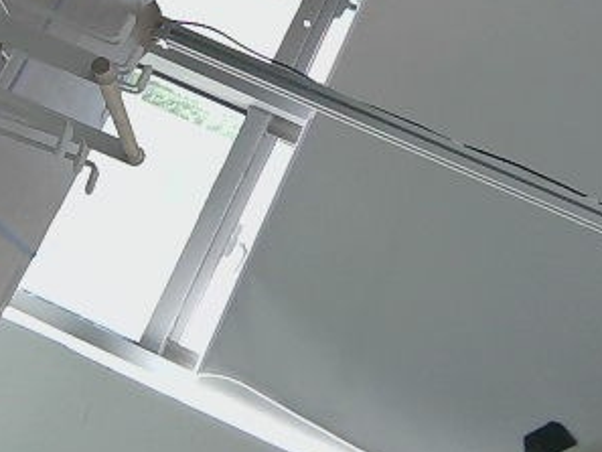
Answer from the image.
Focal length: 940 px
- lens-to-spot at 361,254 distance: 260 cm.
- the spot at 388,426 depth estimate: 252 cm.
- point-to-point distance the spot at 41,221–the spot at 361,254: 142 cm.
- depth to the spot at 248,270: 259 cm.
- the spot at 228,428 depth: 242 cm.
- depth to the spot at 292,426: 253 cm.
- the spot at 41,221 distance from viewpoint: 128 cm.
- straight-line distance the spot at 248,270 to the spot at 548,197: 132 cm.
